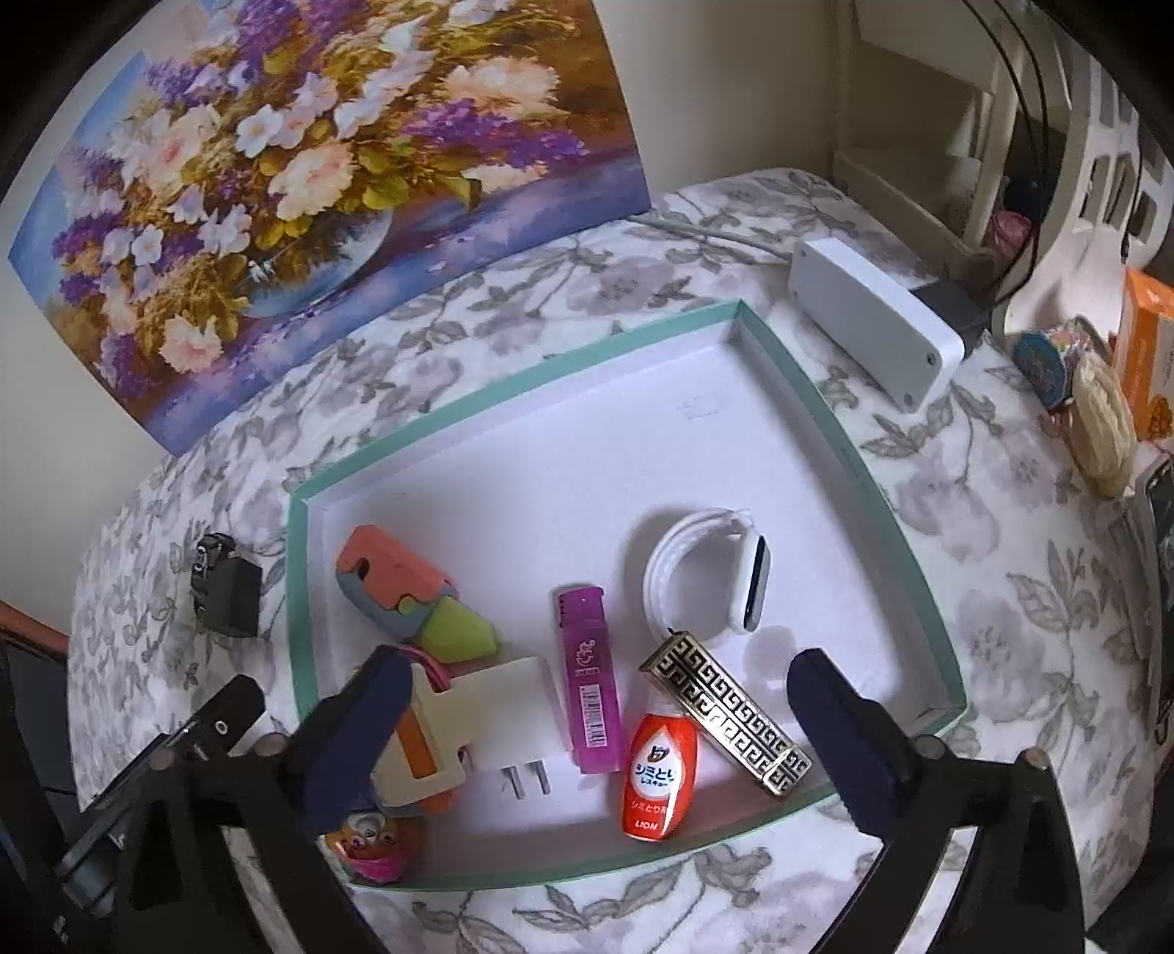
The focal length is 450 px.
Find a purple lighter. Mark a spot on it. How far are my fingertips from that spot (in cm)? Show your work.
Where the fingertips would meet: pixel (599, 639), depth ≈ 12.9 cm
Purple lighter: pixel (593, 707), depth ≈ 17.4 cm
Forward = object depth - fingertip depth = 17.4 - 12.9 = 4.5 cm
Right of the fingertips ≈ -0.2 cm
Down from the fingertips ≈ 4.2 cm
Distance = √(forward² + right² + down²) = √(4.5² + (-0.2)² + 4.2²) = 6.2 cm
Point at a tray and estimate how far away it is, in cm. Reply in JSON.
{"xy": [552, 478], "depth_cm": 23.2}
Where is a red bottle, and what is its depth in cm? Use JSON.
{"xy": [662, 763], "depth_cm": 15.1}
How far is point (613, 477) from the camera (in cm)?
22.6
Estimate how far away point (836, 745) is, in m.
0.075
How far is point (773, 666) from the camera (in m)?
0.175
